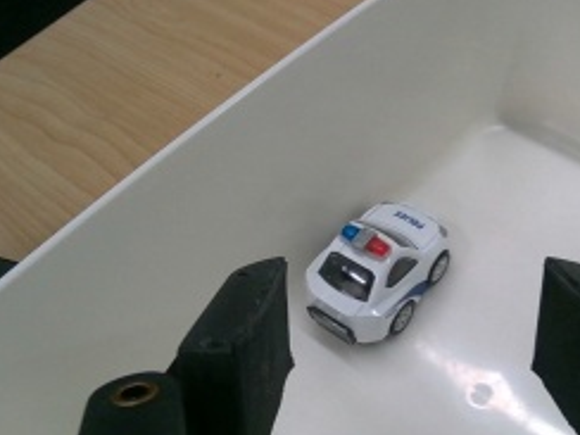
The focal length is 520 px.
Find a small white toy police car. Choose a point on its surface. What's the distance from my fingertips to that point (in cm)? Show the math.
Where the fingertips would meet: at (410, 298), depth ~ 11.2 cm
Small white toy police car: at (379, 269), depth ~ 19.1 cm
Forward = object depth - fingertip depth = 19.1 - 11.2 = 7.9 cm
Right of the fingertips ~ -0.5 cm
Down from the fingertips ~ -0.6 cm
Total distance = sqrt(forward**2 + right**2 + down**2) = sqrt(7.9**2 + (-0.5)**2 + (-0.6)**2) = 7.9 cm
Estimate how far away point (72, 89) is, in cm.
35.1
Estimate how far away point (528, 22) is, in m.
0.219
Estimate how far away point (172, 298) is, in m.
0.185
